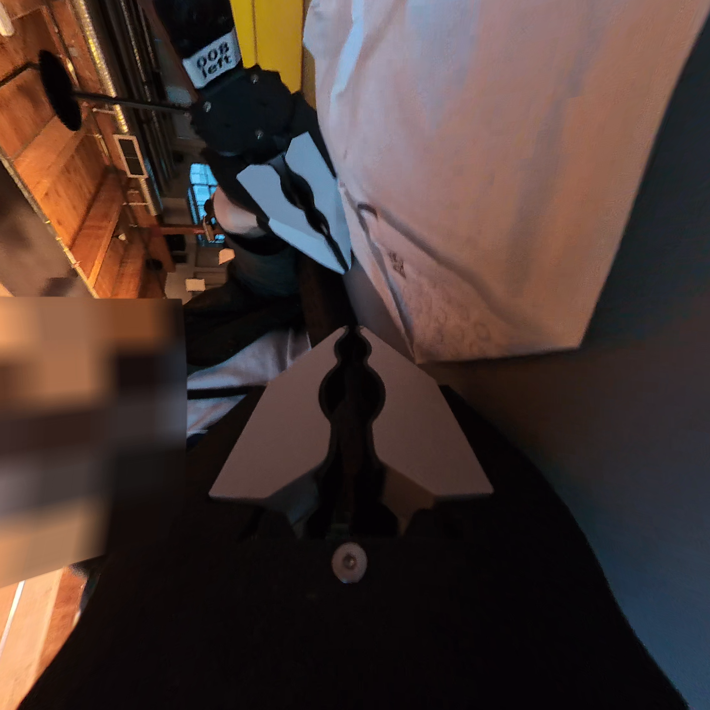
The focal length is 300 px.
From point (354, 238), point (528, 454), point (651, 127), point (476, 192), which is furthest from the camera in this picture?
point (354, 238)

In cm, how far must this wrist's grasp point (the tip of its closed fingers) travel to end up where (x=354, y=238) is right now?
8.0

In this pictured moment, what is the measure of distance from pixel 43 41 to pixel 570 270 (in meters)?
7.544

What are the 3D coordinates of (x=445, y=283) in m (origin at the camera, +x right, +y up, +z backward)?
(0.028, 0.022, -0.094)

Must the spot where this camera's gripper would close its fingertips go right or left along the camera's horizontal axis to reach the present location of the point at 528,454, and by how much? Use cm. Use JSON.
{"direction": "right", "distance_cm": 5.1}

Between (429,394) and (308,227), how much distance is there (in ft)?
0.554

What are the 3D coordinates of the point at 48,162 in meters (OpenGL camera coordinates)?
(-3.878, 2.434, -3.775)

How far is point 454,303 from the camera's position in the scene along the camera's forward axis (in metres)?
0.094

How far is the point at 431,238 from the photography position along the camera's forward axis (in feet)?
0.289

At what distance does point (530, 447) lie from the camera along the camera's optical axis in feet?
0.278

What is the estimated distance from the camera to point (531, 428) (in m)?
0.084

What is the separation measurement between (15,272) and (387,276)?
160.89 inches

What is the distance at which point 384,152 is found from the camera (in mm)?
91

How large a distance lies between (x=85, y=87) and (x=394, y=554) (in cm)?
763.9

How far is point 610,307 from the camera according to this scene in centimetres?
6.2

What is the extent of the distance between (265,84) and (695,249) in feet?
0.890

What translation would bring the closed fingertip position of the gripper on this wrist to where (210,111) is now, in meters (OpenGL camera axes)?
(-0.102, 0.161, -0.060)

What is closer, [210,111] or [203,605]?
[203,605]

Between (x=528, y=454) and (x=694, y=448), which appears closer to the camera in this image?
(x=694, y=448)

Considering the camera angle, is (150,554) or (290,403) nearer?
(150,554)

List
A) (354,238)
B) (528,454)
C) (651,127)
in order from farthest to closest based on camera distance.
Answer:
(354,238) → (528,454) → (651,127)

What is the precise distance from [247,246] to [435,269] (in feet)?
1.039

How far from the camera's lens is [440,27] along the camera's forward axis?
61mm

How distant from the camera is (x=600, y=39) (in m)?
0.047

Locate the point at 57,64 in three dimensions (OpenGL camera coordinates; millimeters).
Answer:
(-1881, 1839, -1884)

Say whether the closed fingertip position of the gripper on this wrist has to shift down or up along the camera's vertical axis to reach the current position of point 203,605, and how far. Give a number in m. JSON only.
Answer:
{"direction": "down", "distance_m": 0.051}

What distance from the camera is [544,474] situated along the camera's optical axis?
0.266 ft
